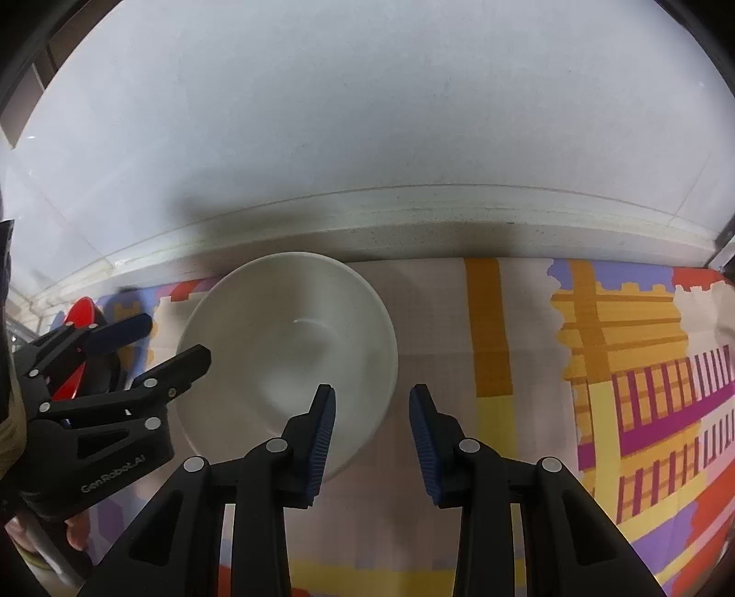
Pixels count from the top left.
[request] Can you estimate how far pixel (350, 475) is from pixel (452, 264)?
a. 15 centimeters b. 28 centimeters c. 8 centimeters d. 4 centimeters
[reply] a
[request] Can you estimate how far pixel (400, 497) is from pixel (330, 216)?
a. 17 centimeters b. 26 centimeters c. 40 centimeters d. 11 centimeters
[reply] a
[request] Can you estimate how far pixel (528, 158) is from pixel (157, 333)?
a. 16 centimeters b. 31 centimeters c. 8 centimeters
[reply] b
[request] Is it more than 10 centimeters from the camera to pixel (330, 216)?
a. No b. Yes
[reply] b
